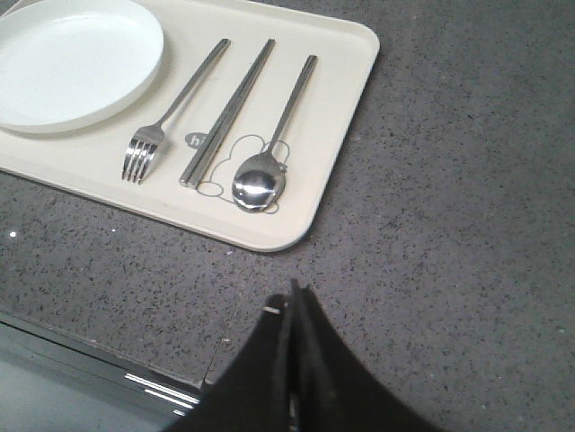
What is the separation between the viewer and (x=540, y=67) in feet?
1.37

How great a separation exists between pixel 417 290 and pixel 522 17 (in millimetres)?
338

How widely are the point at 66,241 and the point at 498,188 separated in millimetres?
324

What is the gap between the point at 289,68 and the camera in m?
0.42

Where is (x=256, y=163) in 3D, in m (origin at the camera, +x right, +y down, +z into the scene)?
(-0.022, -0.033, 0.344)

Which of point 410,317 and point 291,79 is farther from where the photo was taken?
point 291,79

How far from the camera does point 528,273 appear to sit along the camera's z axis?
0.30 m

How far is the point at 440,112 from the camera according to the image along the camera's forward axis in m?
0.39

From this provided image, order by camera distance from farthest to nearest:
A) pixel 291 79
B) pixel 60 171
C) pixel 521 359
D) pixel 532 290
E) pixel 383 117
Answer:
pixel 291 79
pixel 383 117
pixel 60 171
pixel 532 290
pixel 521 359

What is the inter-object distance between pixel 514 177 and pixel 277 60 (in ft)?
0.77

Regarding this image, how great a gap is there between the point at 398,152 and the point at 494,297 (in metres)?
0.13

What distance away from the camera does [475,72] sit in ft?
1.36

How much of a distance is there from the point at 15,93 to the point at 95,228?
17.6cm

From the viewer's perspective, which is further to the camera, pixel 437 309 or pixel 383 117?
pixel 383 117

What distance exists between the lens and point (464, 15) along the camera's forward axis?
463 mm

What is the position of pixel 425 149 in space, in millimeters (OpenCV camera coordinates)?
(115, -46, 364)

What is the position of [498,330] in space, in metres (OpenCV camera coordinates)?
(0.134, 0.078, 0.280)

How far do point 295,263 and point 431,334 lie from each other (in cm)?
9.9

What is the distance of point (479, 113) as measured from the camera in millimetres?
384

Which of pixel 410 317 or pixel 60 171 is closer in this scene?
pixel 410 317

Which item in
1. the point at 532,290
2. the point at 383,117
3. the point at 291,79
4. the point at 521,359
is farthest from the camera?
the point at 291,79

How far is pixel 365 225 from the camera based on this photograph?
12.77 inches

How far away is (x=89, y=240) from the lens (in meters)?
0.32
